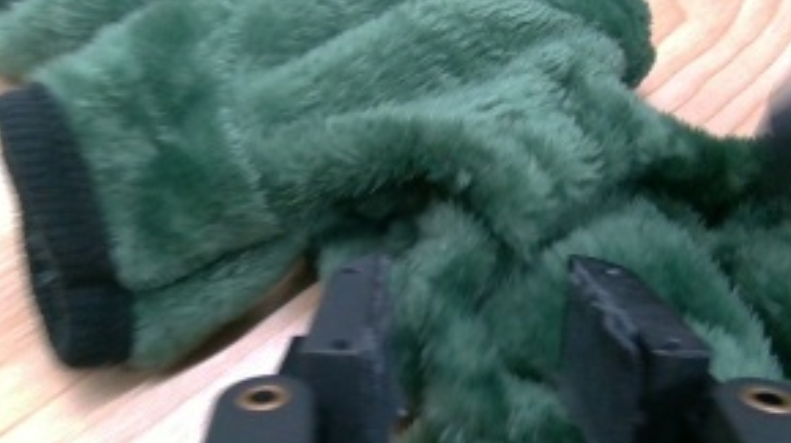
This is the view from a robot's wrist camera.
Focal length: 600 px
- What length does the black ribbed cuff have in centimeters? Round it. Number only.
= 5
- Give me the depth of the black ribbed cuff. [centimeters] Round it. Number only.
= 11
